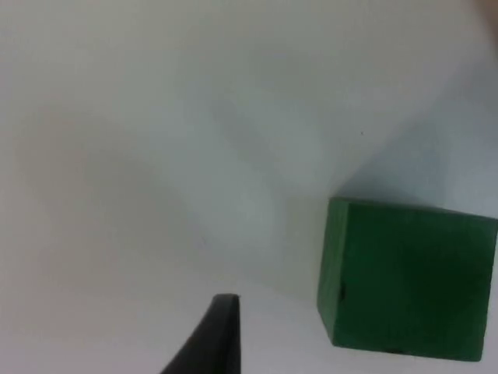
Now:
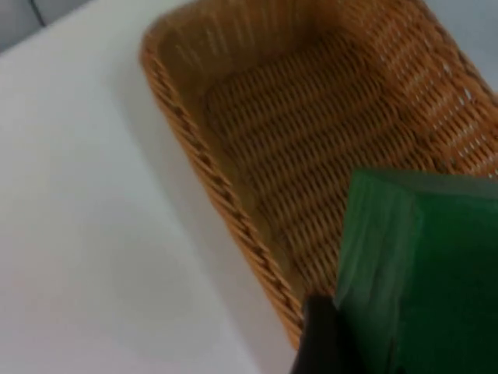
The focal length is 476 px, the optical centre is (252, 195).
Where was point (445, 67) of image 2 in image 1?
out of view
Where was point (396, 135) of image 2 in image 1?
out of view
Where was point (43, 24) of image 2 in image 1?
out of view
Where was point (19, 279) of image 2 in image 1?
[178, 0]
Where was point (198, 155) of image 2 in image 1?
out of view
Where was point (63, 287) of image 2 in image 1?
[246, 13]
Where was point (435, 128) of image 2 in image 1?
out of view
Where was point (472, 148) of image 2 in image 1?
out of view
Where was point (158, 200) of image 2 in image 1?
out of view
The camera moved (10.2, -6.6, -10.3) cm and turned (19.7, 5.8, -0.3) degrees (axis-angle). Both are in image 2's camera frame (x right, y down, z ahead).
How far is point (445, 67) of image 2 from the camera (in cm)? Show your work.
Match in image 1: out of view, so can't triangulate
Depth by eye ≈ 33.0 cm
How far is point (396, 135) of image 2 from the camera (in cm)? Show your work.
Match in image 1: out of view, so can't triangulate
Depth by eye ≈ 36.2 cm
